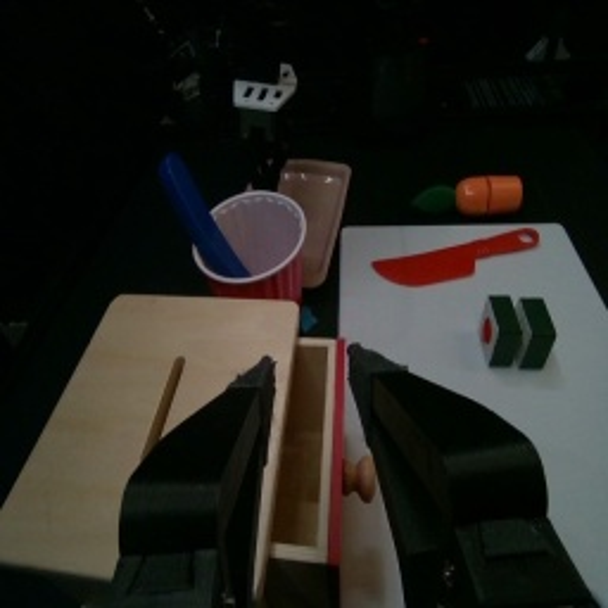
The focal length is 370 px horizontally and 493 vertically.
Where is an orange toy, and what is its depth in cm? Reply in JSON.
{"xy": [488, 191], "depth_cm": 44.1}
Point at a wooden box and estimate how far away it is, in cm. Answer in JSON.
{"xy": [143, 404], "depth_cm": 22.2}
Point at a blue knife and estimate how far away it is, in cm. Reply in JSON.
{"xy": [186, 203], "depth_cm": 29.4}
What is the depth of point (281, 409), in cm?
21.1
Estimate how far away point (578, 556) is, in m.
0.246
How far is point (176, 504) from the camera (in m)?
0.070
